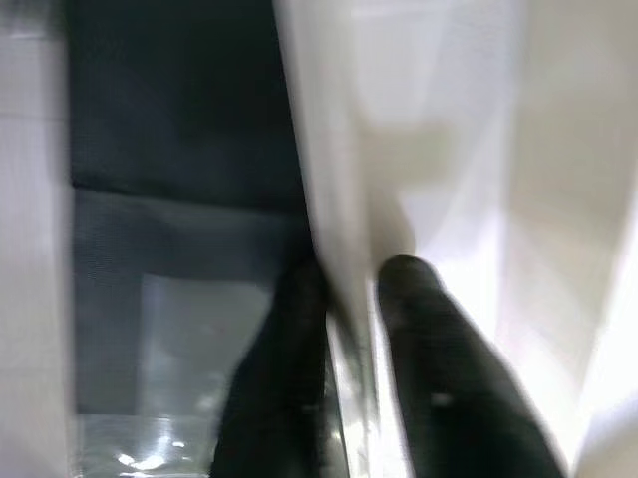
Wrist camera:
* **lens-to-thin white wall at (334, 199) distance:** 9 cm
